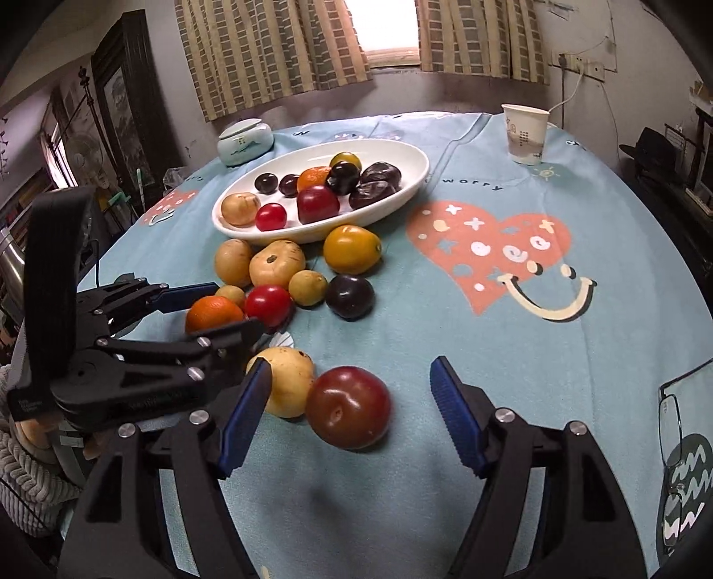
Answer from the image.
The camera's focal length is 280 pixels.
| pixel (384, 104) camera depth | 0.93 m |
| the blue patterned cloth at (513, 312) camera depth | 0.16 m |
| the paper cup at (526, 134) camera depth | 0.27 m |
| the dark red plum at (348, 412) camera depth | 0.11 m |
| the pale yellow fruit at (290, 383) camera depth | 0.13 m |
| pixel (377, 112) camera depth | 0.96 m |
